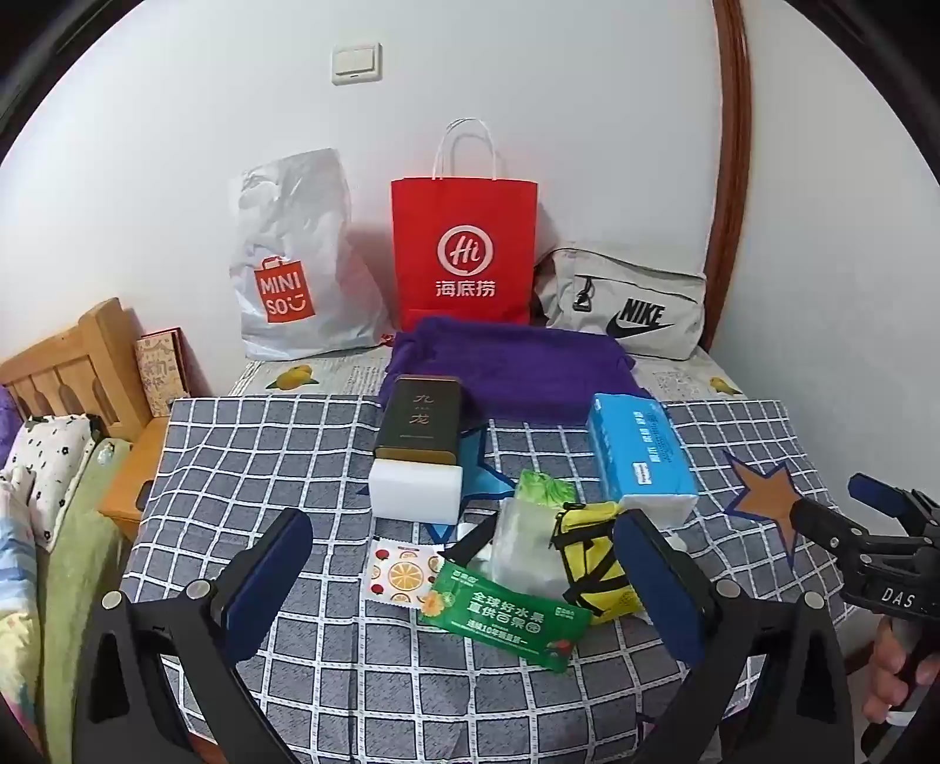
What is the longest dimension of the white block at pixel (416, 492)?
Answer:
8.0 centimeters
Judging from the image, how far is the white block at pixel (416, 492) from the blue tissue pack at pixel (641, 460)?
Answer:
21.4 centimeters
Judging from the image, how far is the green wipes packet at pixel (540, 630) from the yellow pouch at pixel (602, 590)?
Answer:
5.8 centimeters
